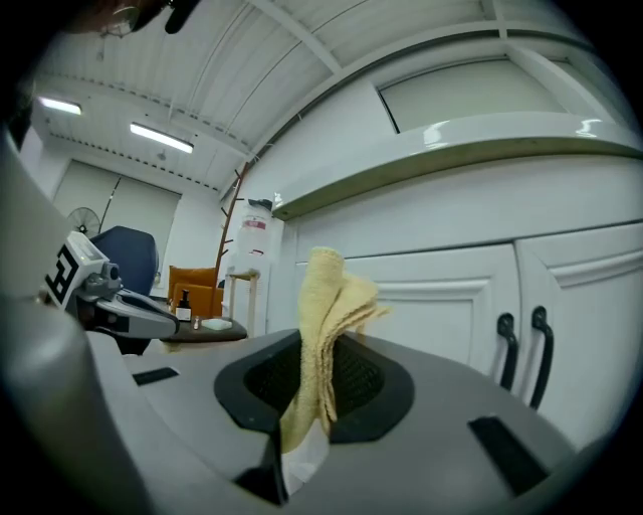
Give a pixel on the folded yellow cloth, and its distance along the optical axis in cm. (324, 313), 9 centimetres
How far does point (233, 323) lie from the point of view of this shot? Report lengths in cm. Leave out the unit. 62
